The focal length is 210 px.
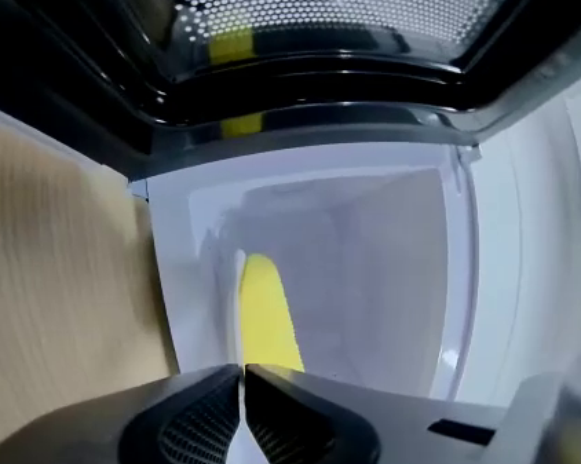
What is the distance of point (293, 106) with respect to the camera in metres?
0.080

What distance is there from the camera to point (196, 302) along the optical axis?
12.5cm

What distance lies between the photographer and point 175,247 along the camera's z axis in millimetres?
123

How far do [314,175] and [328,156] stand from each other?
2.4 cm

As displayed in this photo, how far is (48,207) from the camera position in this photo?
4.6 cm

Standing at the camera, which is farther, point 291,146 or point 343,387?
point 291,146

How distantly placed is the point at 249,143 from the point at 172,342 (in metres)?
0.141

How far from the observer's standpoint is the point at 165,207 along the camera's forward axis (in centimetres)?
11.2

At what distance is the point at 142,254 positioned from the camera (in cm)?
10.5

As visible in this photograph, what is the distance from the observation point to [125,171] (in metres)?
0.084

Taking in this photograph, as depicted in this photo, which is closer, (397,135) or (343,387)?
(343,387)

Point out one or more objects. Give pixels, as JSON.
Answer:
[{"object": "yellow corn", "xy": [266, 313]}]

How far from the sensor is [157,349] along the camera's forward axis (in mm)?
107

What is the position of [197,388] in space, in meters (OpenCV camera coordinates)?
(-0.034, 0.063, 0.063)

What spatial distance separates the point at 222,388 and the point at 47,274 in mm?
88

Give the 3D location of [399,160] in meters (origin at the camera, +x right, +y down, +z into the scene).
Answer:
(0.067, -0.044, 0.126)

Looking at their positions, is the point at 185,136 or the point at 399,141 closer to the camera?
the point at 185,136

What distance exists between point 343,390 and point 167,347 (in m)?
0.121
